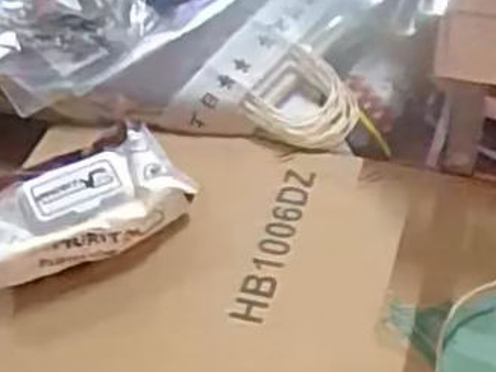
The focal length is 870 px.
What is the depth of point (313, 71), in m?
0.89
